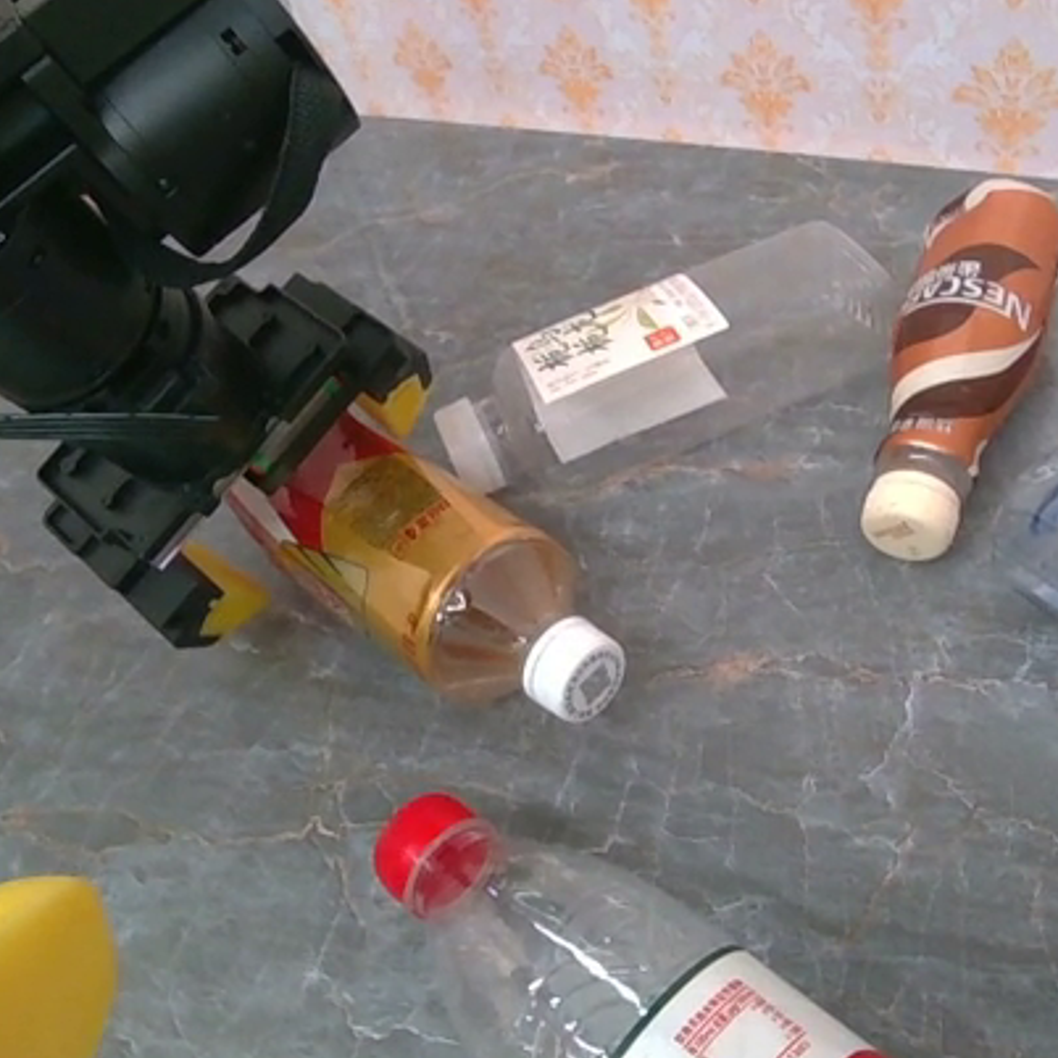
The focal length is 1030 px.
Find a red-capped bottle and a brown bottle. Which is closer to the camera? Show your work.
Red-capped bottle: at (685, 1038), depth ≈ 21.9 cm
Brown bottle: at (980, 311), depth ≈ 37.6 cm
Compare the depths: 21.9 < 37.6
Closer to the camera: red-capped bottle
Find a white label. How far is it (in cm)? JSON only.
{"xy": [661, 340], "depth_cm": 41.2}
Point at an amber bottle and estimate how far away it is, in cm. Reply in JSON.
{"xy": [435, 577], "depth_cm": 33.1}
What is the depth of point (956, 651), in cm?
34.2
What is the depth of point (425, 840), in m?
0.282
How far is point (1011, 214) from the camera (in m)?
0.399
